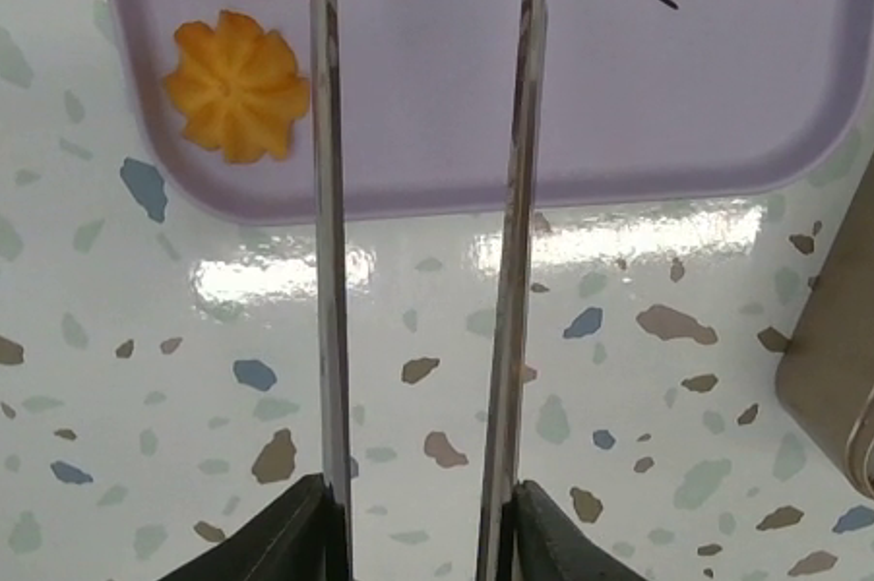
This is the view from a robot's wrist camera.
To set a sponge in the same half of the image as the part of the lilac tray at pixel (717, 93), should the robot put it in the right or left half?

right

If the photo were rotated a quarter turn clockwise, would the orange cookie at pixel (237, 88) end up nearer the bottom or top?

top

